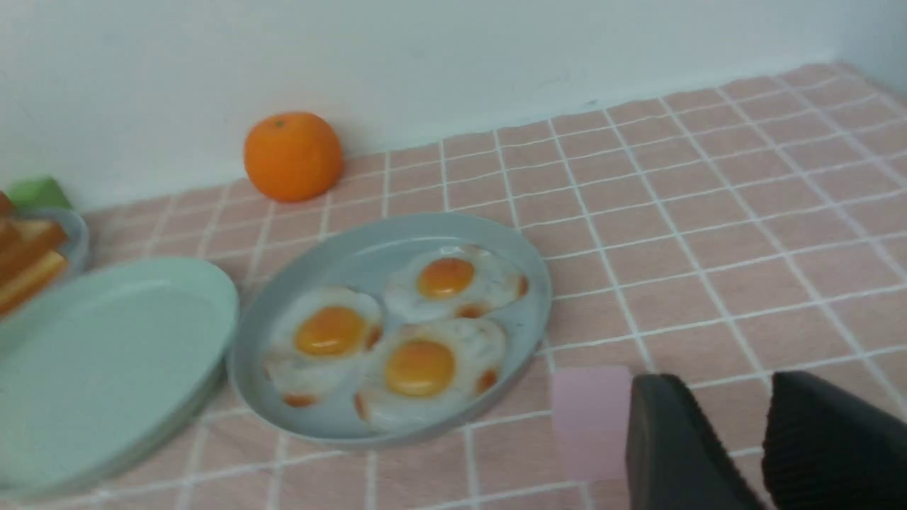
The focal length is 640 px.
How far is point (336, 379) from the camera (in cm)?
35.0
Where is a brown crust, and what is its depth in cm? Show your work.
Location: (297, 401)
Endpoints: (282, 400), (316, 401)
Size in the image = √((316 - 282)² + (401 - 400)²) = 34 px
True size ≈ 1.9 cm
Depth = focal length × true size / size in the image = 640 × 1.9 / 34 = 35.8 cm
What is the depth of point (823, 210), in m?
0.390
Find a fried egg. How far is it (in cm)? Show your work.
Location: (329, 324)
Endpoints: (275, 388), (365, 294)
Size in the image = √((365 - 275)² + (388 - 294)²) = 130 px
True size ≈ 7.8 cm
Depth = focal length × true size / size in the image = 640 × 7.8 / 130 = 38.4 cm
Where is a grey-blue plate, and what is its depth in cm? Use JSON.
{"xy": [354, 261], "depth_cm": 43.2}
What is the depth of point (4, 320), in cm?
43.3
